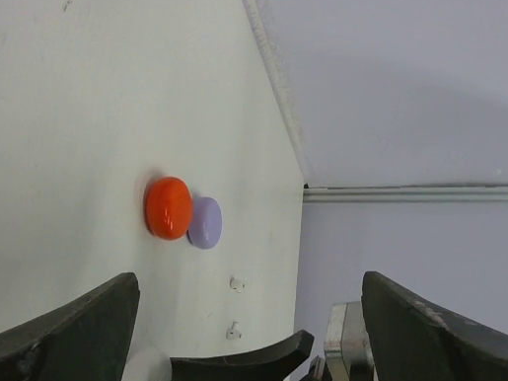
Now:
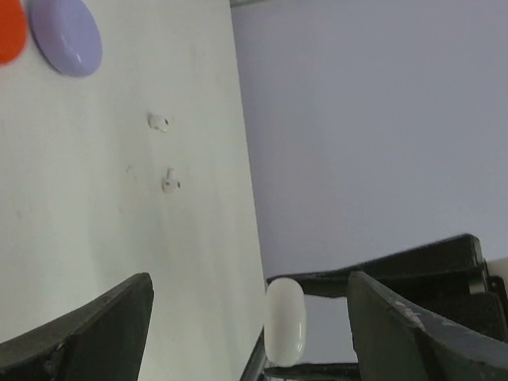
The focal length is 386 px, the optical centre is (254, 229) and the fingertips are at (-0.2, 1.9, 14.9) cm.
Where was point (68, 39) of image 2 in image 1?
[206, 226]
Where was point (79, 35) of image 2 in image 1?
[212, 223]
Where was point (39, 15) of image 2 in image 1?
[195, 213]
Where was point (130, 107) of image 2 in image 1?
[223, 271]
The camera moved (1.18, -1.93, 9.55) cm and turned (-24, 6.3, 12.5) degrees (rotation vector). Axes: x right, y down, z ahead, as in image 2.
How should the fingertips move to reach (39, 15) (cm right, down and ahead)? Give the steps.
Match in image 1: (195, 213)
Lens distortion: small
With the camera's turn undone = (195, 213) rotated by (24, -6.3, -12.5) degrees = (120, 57)
Disparity in x = 120 - 39 = 81 px
Pixels from centre = 120 - 254 = -134 px
Depth = (focal length × move right - pixels from centre × move ahead) / disparity = (386 × 1.18 - (-134) × 9.55) / 81 = (455.48 - (-1279.7)) / 81 = 1735.18 / 81 = 21.4 cm
Right of the camera ≈ -12.0 cm
Down from the camera ≈ -12.0 cm
Offset = (right, down, depth) - fingertips = (-12.0, -12.0, 21.4) - (-0.2, 1.9, 14.9) = (-11.8, -13.9, 6.5) cm
Would the fingertips close on that exact spot? no
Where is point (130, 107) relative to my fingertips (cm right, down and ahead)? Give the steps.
Match in image 1: (223, 271)
Lens distortion: small
With the camera's turn undone = (223, 271) rotated by (24, -6.3, -12.5) degrees = (169, 117)
Disparity in x = 169 - 130 = 39 px
Pixels from centre = 169 - 254 = -85 px
Depth = (focal length × move right - pixels from centre × move ahead) / disparity = (386 × 1.18 - (-85) × 9.55) / 39 = (455.48 - (-811.75)) / 39 = 1267.23 / 39 = 32.5 cm
Right of the camera = (x - centre x) × depth / focal length = (130 - 254) × 32.5 / 386 = -10.4 cm
Down from the camera = (y - centre y) × depth / focal length = (107 - 229) × 32.5 / 386 = -10.3 cm
Offset = (right, down, depth) - fingertips = (-10.4, -10.3, 32.5) - (-0.2, 1.9, 14.9) = (-10.2, -12.2, 17.6) cm
Would the fingertips close on that exact spot? no
